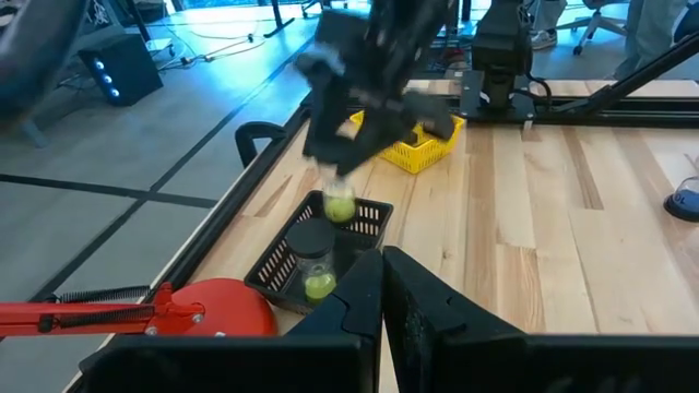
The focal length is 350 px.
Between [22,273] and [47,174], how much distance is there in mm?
1021

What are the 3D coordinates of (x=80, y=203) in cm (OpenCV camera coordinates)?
(-166.1, 2.2, 213.9)

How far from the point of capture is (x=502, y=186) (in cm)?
50.0

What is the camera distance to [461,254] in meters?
0.417

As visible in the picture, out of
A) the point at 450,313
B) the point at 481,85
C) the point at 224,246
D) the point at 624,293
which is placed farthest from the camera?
the point at 481,85

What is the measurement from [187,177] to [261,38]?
2810 mm

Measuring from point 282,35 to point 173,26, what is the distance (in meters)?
1.650

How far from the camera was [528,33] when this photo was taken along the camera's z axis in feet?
1.760

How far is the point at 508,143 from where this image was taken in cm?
57.9

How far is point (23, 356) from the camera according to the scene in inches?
54.72

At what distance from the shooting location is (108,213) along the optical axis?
202.6 cm

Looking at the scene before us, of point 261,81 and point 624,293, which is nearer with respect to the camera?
point 624,293

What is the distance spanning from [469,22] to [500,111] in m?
2.859

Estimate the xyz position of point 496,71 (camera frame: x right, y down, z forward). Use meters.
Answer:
(0.241, -0.215, 0.588)

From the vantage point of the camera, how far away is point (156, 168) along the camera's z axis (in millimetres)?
2339

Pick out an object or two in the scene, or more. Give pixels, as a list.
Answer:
- small clear jar [340, 204]

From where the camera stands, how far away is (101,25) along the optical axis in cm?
341.1

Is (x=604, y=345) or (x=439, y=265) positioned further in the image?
(x=439, y=265)
